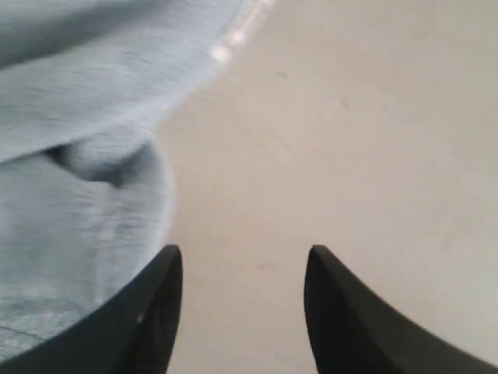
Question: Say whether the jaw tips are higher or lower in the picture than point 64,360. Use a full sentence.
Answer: In the picture, the jaw tips appear higher than point 64,360.

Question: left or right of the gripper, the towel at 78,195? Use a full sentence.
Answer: Measured against the claw, the towel at 78,195 lies left.

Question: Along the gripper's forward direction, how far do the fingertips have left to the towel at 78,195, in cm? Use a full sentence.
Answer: Ignoring sideways offset, the towel at 78,195 is ahead of the fingertips along the gripper's pointing direction by 5.7 cm.

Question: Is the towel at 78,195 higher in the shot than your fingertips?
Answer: Yes.

